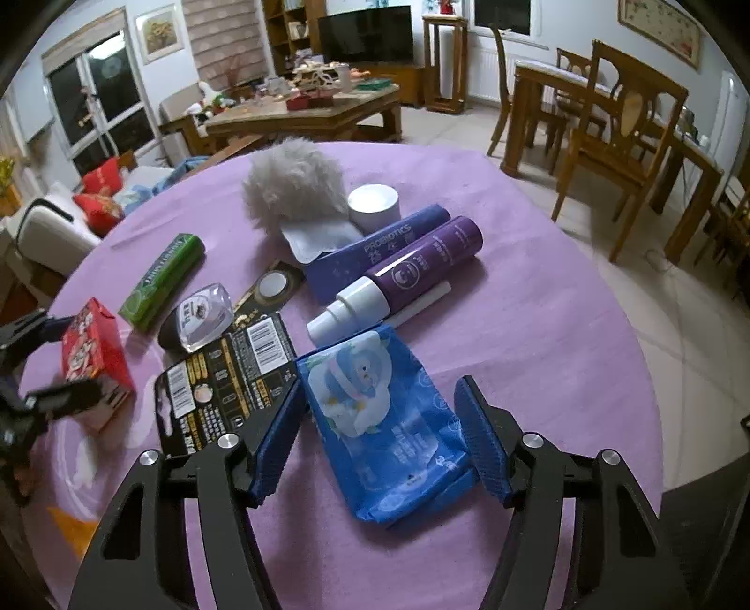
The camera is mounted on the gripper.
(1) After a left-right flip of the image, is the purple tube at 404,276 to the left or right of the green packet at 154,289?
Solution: Left.
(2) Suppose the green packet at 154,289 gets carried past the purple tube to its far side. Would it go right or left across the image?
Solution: Right.
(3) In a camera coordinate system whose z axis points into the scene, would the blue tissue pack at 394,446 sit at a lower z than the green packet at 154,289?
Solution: Yes.
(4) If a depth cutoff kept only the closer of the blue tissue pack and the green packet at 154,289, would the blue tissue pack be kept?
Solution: Yes.
